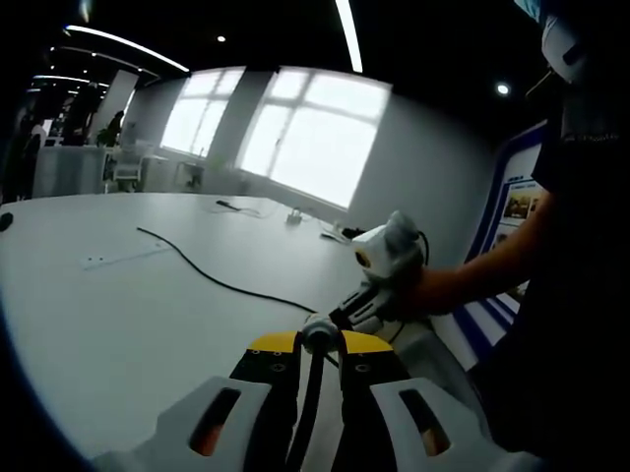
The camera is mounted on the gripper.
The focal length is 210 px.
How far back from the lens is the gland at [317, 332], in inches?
~4.2 in
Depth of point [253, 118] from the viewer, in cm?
~263.0 cm
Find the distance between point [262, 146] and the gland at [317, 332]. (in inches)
~119.5 in
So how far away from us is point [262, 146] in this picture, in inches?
~106.3 in
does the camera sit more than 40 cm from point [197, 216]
Yep
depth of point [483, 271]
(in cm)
~21.3 cm
